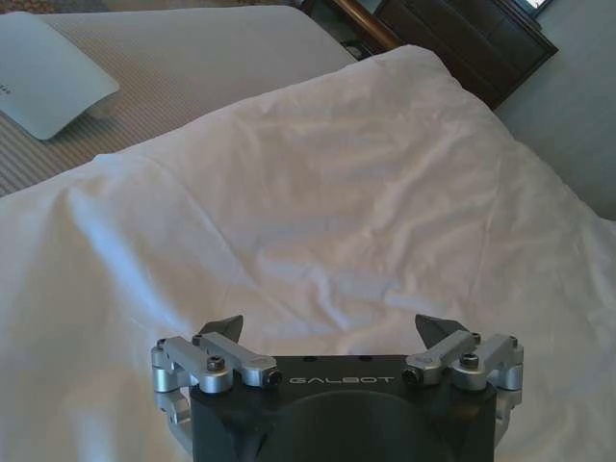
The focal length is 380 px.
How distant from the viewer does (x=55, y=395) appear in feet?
0.819

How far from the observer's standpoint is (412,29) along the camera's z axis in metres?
2.691

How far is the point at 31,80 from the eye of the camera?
55.2 cm

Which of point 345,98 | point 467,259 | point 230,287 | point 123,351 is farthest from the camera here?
point 345,98

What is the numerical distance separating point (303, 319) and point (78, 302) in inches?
8.31

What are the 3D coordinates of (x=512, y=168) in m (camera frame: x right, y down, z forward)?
(0.603, -0.203, 1.129)

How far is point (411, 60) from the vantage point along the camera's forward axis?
1225mm

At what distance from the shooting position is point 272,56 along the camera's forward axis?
113.1 cm

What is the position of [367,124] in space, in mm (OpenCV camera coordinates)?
(112, -221, 749)

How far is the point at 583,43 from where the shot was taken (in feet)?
8.868

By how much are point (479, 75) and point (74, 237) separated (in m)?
2.961

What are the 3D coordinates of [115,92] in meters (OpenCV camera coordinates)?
(-0.309, -0.228, 0.598)

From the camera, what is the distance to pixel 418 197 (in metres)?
0.694

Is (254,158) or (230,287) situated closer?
(230,287)

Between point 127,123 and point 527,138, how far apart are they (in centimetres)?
331.3

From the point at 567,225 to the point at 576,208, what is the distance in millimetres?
248

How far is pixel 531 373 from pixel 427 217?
29.1cm

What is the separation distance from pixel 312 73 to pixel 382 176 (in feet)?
2.240

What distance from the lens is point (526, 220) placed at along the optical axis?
94.2cm

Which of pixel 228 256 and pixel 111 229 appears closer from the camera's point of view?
pixel 111 229

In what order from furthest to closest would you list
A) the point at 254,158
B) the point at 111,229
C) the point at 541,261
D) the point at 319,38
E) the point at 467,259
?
the point at 319,38
the point at 541,261
the point at 467,259
the point at 254,158
the point at 111,229

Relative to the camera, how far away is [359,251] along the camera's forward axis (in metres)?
0.510
